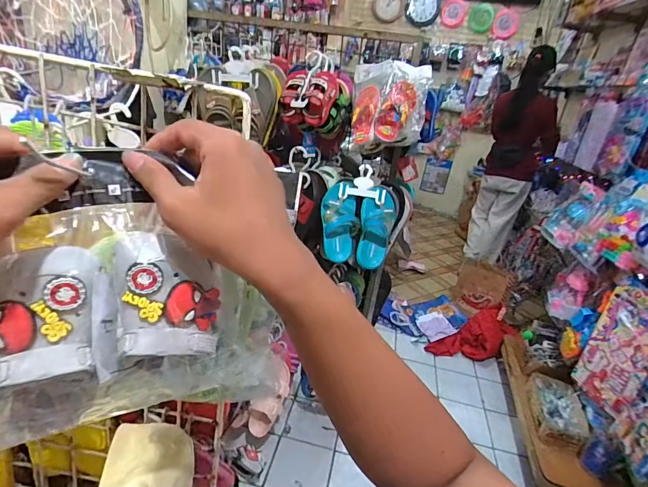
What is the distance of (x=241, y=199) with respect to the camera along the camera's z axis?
24.9 cm

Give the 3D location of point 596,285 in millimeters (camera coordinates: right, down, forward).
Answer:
(1041, 160, 1470)

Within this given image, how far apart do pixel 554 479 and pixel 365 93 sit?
1.29 m

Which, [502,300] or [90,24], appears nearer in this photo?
[90,24]

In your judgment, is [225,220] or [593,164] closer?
[225,220]

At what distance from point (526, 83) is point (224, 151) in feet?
7.83

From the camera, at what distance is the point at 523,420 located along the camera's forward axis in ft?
4.60

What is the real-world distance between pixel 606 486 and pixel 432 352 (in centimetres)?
80.6

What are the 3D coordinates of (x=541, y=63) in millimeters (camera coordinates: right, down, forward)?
(1195, -989, 2114)

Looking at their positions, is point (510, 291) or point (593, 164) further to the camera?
point (510, 291)

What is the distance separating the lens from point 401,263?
8.769 feet

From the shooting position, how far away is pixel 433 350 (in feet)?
6.32

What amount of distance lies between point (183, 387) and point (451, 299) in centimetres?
211.3

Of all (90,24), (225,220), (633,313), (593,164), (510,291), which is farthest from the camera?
(510,291)

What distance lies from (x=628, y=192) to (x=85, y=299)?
1.80 metres

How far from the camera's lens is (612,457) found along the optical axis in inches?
45.34

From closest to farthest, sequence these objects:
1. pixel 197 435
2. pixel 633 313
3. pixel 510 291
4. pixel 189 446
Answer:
1. pixel 189 446
2. pixel 197 435
3. pixel 633 313
4. pixel 510 291

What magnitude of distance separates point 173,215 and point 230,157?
2.09 inches

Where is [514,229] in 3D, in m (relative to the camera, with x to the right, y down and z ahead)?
(1.320, -0.095, 2.667)

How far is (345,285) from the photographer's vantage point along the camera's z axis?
43.28 inches

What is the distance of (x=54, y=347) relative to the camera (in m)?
0.26

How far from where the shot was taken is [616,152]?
155.2 cm

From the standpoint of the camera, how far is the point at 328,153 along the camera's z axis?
110.7 centimetres
